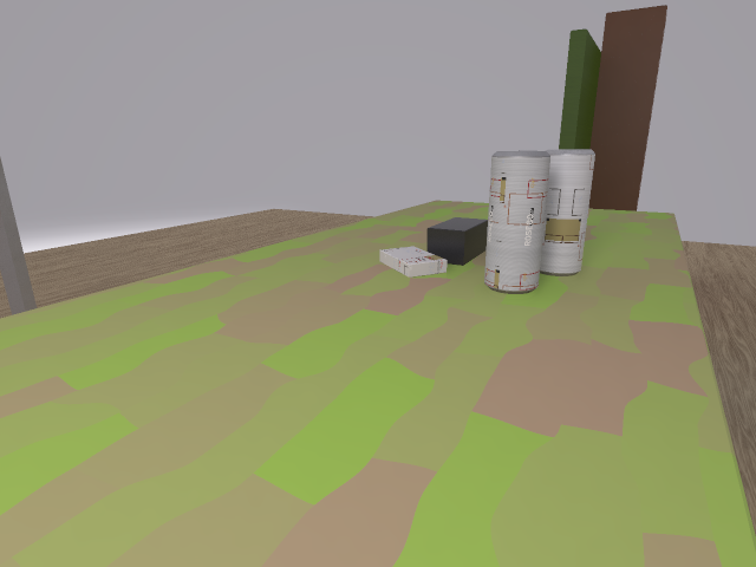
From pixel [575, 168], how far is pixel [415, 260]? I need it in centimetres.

19.1 cm

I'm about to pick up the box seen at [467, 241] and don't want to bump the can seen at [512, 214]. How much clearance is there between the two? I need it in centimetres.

6.7 cm

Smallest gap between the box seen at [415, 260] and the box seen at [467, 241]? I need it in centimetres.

0.6 cm

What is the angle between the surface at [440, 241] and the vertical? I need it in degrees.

0 deg

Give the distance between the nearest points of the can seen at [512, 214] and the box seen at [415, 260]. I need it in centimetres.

5.5 cm

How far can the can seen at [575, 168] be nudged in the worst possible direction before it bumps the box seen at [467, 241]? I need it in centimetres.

7.5 cm

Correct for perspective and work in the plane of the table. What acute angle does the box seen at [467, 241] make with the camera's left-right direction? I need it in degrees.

60 deg

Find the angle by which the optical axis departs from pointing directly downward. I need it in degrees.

73 deg

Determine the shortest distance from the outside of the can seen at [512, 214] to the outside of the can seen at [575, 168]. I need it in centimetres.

3.8 cm

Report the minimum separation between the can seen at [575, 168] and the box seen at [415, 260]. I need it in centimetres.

9.9 cm

